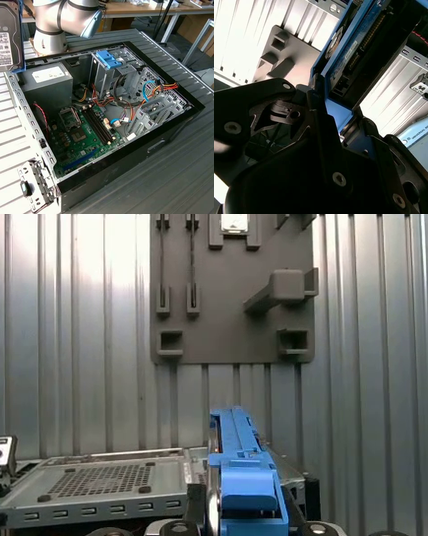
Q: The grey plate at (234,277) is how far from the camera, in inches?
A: 18.9 in
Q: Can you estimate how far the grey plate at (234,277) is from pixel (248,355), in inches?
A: 3.9 in
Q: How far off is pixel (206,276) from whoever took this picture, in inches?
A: 18.7 in
